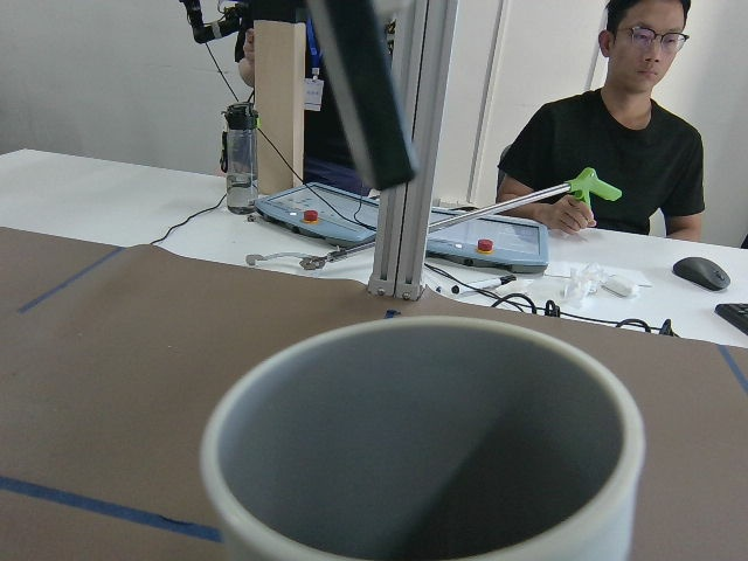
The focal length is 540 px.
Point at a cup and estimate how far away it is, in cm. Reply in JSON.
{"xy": [433, 437], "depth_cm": 14.8}
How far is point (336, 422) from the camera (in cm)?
14.1
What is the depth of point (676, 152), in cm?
140.2
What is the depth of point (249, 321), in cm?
62.1
